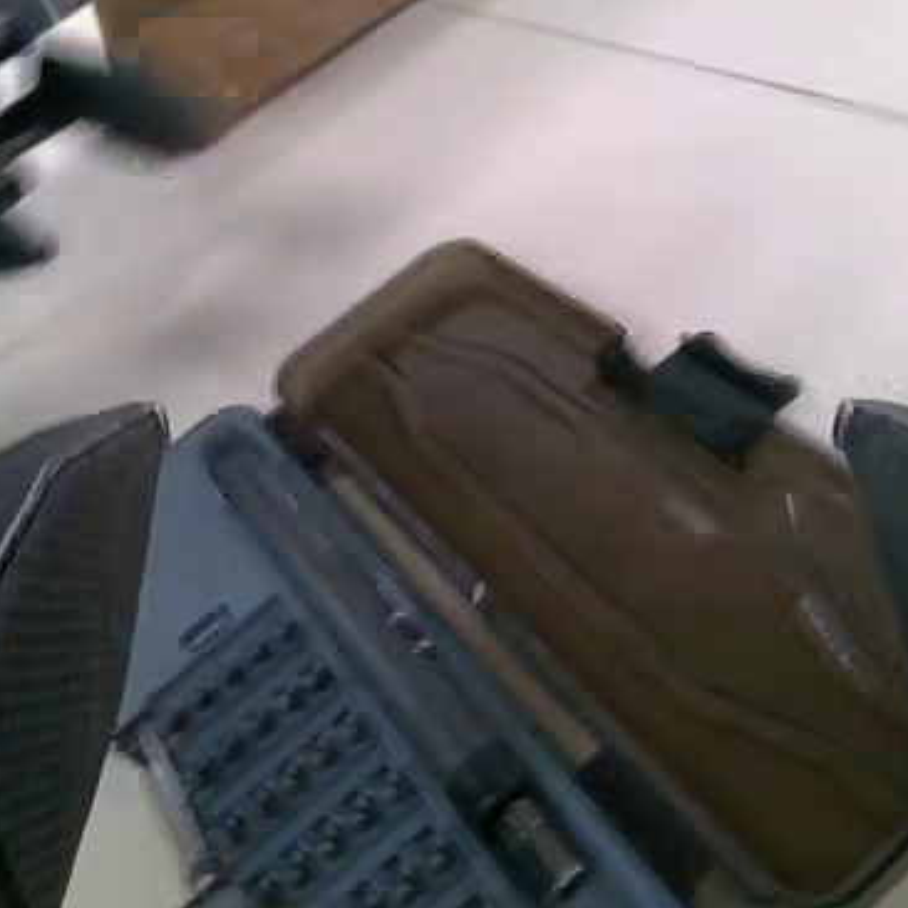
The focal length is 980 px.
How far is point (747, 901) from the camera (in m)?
0.178
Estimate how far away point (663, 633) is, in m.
0.213
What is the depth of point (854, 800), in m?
0.180
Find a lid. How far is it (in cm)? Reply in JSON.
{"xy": [671, 554], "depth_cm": 22.2}
